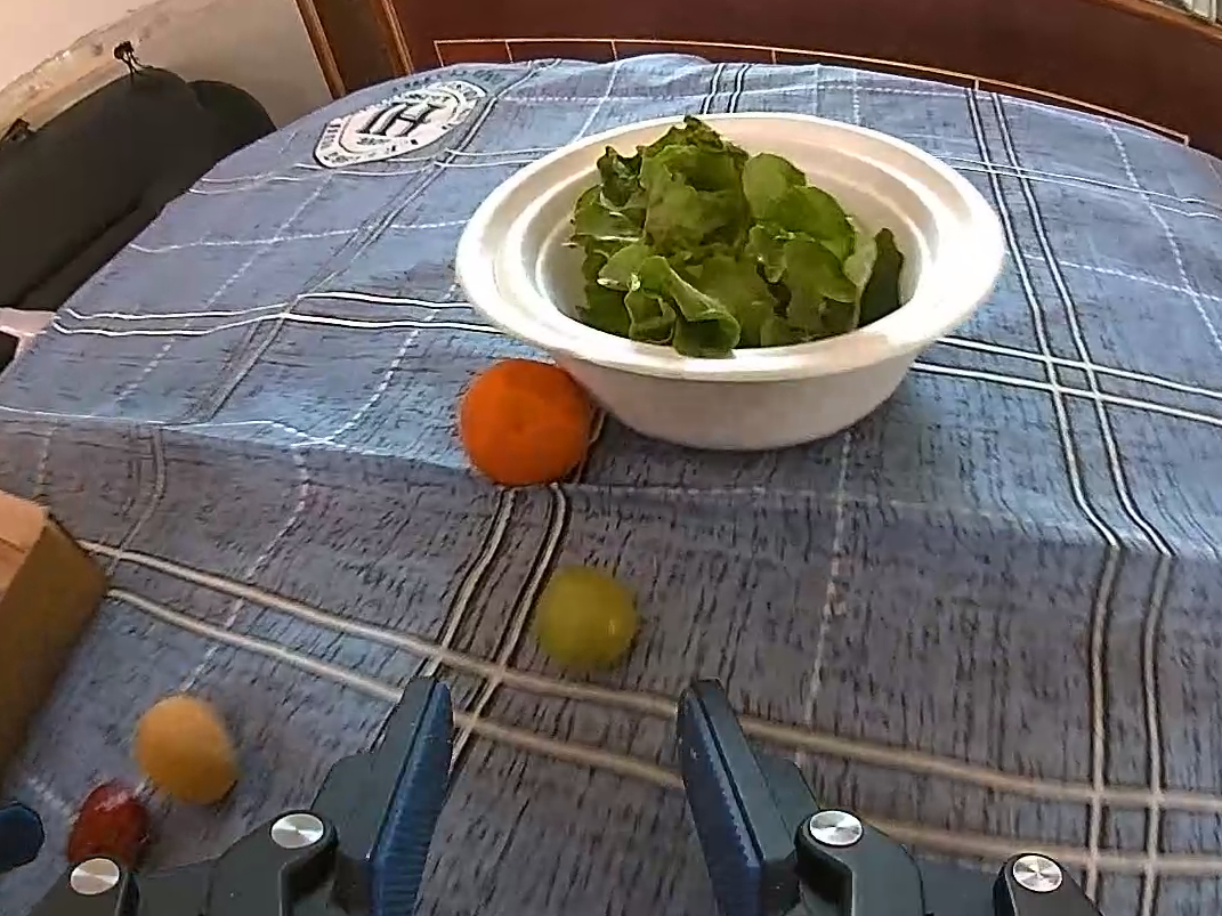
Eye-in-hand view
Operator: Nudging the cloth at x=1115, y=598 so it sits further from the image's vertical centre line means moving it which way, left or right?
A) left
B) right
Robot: B
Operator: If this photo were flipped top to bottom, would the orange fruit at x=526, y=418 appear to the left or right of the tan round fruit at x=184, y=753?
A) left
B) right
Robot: B
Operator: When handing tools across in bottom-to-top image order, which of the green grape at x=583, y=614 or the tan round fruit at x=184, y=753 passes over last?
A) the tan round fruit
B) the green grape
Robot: B
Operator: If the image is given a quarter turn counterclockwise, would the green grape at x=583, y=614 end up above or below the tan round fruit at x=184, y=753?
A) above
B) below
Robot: A
